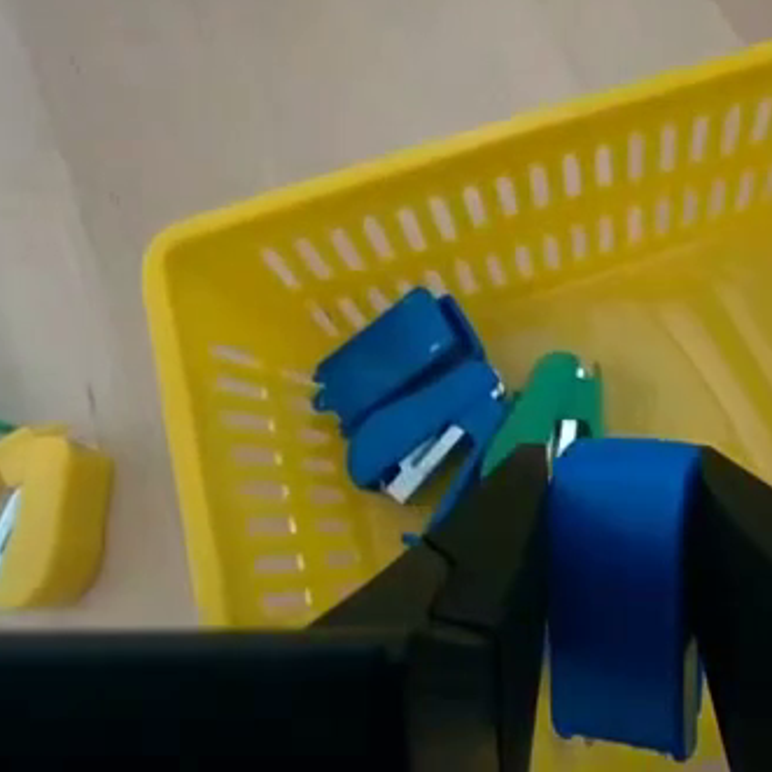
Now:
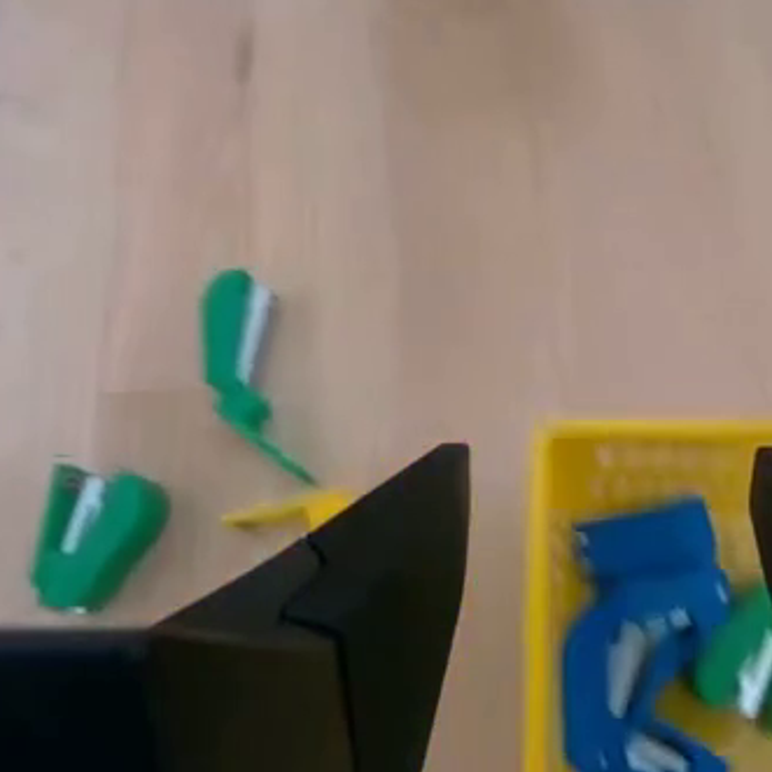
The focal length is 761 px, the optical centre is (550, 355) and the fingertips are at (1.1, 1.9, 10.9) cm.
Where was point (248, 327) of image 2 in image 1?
out of view
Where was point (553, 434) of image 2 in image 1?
[165, 248]
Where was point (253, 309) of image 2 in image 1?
out of view
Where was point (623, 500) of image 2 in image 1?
[359, 322]
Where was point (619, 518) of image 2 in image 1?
[354, 346]
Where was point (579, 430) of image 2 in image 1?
[200, 230]
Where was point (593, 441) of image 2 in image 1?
[251, 246]
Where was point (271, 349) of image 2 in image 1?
out of view
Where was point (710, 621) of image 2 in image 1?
[484, 424]
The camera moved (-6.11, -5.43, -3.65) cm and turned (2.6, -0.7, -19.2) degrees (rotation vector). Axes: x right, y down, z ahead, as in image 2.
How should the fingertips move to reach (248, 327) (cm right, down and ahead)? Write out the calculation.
Same point in image 1: out of view, so can't triangulate
Estimated depth ≈ 23.0 cm
Right of the camera = (x − centre x) × depth ÷ focal length = (248 − 550) × 23.0 ÷ 761 = -9.1 cm
Down from the camera = (y − centre y) × depth ÷ focal length = (327 − 355) × 23.0 ÷ 761 = -0.8 cm
Offset = (right, down, depth) − fingertips = (-9.1, -0.8, 23.0) − (1.1, 1.9, 10.9) = (-10.2, -2.7, 12.1) cm
If I closed now, would that point be between the fingertips? no
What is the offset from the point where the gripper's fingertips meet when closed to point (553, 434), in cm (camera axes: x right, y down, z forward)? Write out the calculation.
Same point in image 1: (165, 248)
Lens distortion: small
Without the rotation = (165, 248) rotated by (-2.6, 0.7, 19.2) degrees = (230, 166)
Parallax in x = 230 − 553 = -323 px
Pixels from centre = 230 − 550 = -320 px
Depth = (focal length × move right − pixels from centre × move ahead) ÷ parallax = (761 × (-6.11) − (-320) × (-3.65)) ÷ (-323) = (-4649.71 − 1168) ÷ (-323) = -5817.71 ÷ (-323) = 18.0 cm
Right of the camera = (x − centre x) × depth ÷ focal length = (553 − 550) × 18.0 ÷ 761 = 0.1 cm
Down from the camera = (y − centre y) × depth ÷ focal length = (434 − 355) × 18.0 ÷ 761 = 1.9 cm
Offset = (right, down, depth) − fingertips = (0.1, 1.9, 18.0) − (1.1, 1.9, 10.9) = (-1.0, 0.0, 7.1) cm
If I closed now, would that point be between the fingertips? no
